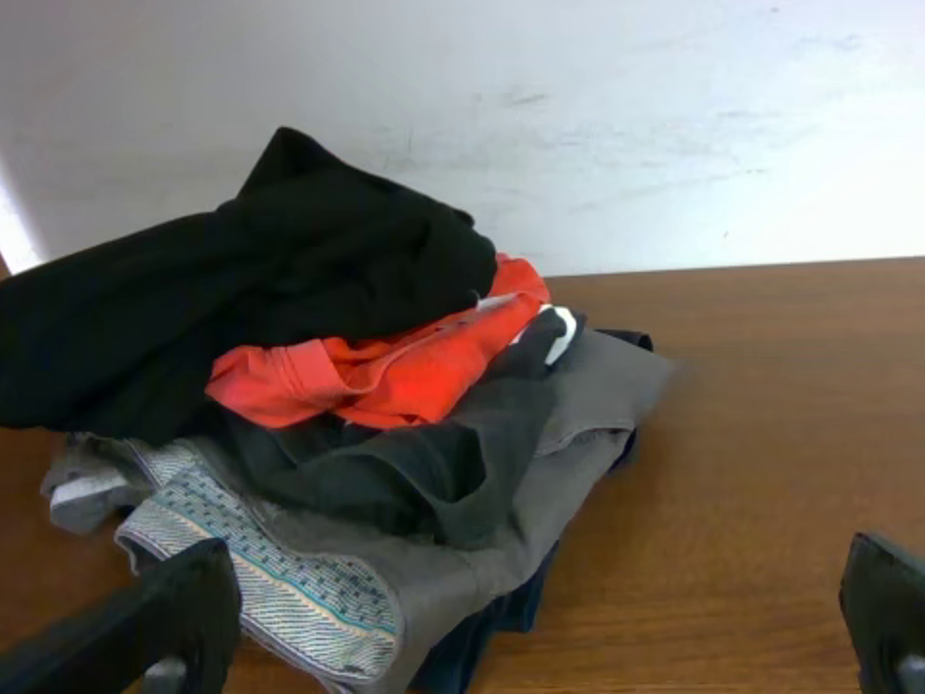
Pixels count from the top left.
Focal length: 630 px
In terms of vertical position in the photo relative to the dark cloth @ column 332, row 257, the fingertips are further down.
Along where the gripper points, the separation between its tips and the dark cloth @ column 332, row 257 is 8 inches.
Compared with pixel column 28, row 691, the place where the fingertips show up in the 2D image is higher.
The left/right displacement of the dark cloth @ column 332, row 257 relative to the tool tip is 4 inches left.
